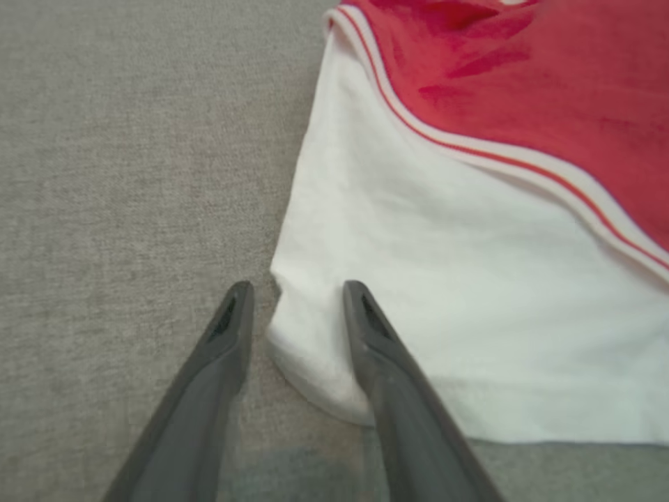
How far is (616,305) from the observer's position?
11.4 cm

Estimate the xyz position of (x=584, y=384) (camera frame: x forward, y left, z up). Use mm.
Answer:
(104, -72, -39)

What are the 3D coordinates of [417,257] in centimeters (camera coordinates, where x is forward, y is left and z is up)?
(11.1, -2.6, -0.2)

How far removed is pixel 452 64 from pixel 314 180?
8.1cm

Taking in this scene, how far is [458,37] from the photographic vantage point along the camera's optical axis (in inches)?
5.78

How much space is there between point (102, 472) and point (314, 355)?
0.179 ft

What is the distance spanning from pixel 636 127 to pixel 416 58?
0.084 metres

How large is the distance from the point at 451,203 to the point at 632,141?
7.5 centimetres

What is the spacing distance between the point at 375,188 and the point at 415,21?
84 millimetres

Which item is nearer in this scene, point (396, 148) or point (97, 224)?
point (97, 224)

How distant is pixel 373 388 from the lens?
0.076 metres

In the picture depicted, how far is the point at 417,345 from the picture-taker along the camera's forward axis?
9.8cm

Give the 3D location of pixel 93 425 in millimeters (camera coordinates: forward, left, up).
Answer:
(75, 56, -41)

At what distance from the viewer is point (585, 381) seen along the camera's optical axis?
0.342ft

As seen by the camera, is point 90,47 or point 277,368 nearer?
point 277,368

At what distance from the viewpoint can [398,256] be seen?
0.361 ft

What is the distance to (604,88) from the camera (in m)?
0.129

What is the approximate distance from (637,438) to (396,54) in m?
0.149

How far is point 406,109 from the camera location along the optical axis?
12.8 cm

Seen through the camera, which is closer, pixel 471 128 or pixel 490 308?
pixel 490 308

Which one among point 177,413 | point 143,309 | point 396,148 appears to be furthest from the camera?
point 396,148

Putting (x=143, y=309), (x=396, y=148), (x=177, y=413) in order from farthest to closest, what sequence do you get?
(x=396, y=148)
(x=143, y=309)
(x=177, y=413)

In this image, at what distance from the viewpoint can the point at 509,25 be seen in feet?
0.469
